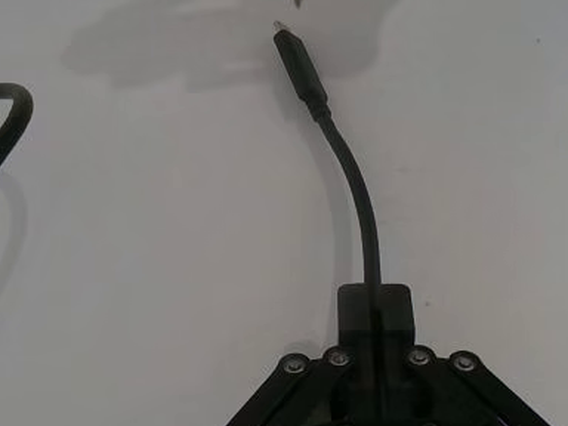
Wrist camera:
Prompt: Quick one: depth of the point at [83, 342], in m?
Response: The camera is 0.217m from the point at [83, 342].

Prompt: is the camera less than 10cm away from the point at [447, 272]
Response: no

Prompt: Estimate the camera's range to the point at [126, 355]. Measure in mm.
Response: Looks like 212mm.

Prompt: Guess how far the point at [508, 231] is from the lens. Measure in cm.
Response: That's 21.1cm.

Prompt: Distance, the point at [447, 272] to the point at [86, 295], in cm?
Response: Somewhere around 13.4cm.

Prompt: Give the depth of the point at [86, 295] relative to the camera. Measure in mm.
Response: Depth: 225mm.

